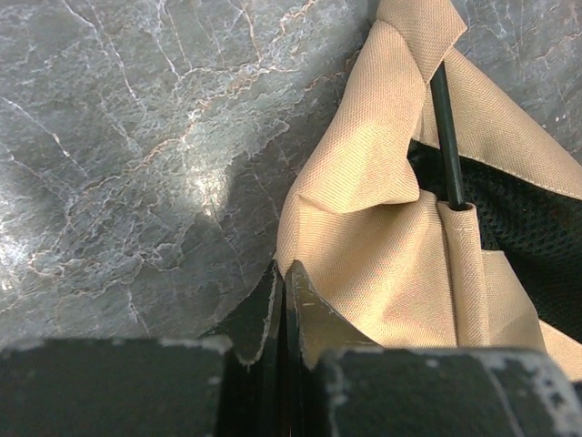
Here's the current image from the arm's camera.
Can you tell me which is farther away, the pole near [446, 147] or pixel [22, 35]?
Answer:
The pole near [446, 147].
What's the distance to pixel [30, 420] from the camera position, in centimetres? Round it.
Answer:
3 cm.
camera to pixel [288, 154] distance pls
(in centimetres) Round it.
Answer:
15 cm.
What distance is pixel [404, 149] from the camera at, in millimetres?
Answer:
146 mm.
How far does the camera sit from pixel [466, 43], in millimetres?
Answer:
185 mm.
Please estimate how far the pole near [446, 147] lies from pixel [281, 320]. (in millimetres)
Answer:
107 mm.
